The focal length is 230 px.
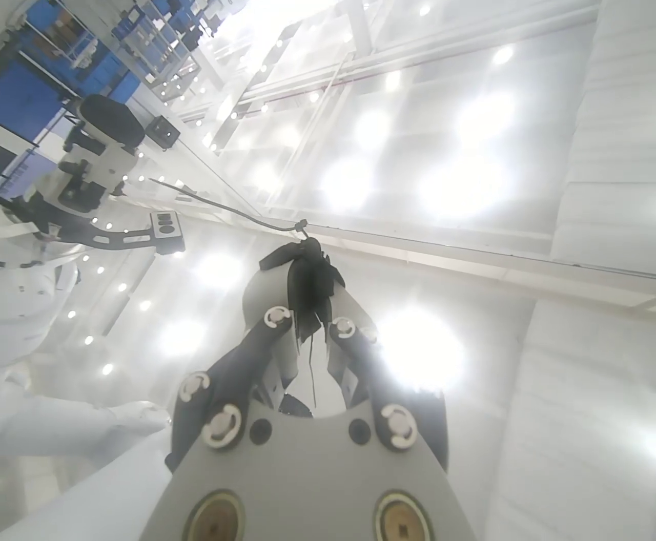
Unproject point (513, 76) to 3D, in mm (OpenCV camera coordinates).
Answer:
(2337, -2278, 2705)

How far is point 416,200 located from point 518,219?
0.974 metres

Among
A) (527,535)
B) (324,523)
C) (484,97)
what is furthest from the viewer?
(484,97)

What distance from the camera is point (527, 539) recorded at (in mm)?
1264

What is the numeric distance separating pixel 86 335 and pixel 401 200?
22.127ft

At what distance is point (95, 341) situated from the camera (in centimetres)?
481.4

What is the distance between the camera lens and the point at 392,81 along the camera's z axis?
3.629 metres

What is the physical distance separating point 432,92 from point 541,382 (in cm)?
367.2

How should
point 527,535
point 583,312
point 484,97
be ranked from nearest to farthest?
point 527,535 → point 583,312 → point 484,97

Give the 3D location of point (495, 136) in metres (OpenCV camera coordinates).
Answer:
(1.972, -1.447, 2.505)

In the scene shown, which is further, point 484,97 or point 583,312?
point 484,97

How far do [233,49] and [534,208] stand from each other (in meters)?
7.534

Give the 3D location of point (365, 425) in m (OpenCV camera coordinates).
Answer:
(0.015, 0.046, 0.068)

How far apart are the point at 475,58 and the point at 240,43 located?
5689 mm

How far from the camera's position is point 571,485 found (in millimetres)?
1270

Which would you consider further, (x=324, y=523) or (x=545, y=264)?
(x=545, y=264)

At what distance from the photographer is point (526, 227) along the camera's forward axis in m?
2.098

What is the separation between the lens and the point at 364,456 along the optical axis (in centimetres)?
6.1

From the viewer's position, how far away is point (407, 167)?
3002 mm

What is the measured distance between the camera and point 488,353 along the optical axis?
1.988 metres

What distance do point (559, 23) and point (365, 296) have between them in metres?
3.877

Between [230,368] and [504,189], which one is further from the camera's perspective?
[504,189]

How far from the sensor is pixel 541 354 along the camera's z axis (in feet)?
5.451
